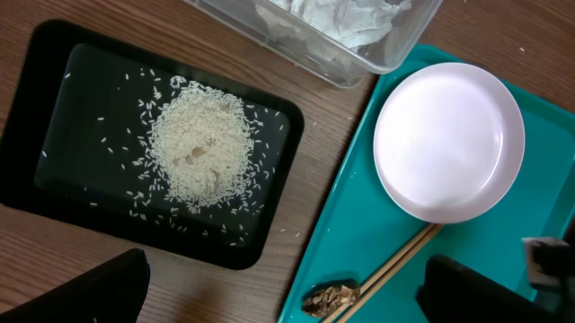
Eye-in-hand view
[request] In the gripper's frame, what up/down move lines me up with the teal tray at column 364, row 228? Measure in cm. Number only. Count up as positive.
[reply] -16
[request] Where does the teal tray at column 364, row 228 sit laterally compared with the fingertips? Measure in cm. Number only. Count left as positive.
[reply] -9
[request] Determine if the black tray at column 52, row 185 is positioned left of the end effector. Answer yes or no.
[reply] Yes
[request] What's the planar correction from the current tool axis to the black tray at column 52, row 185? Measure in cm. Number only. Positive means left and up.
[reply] [26, -9]
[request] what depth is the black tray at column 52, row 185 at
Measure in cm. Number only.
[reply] 32
